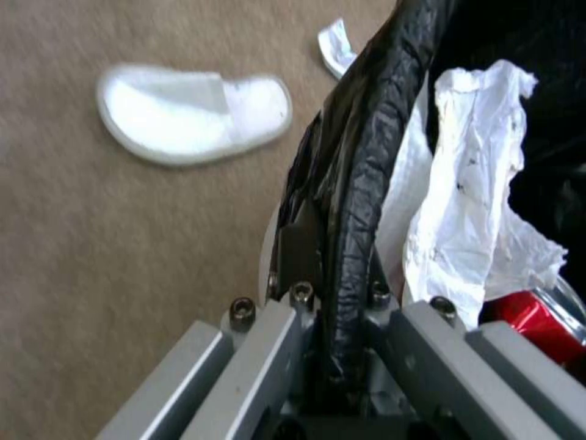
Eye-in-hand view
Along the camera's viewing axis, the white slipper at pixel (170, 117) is 36.0 cm out.
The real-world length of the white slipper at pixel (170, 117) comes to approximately 25.4 cm.
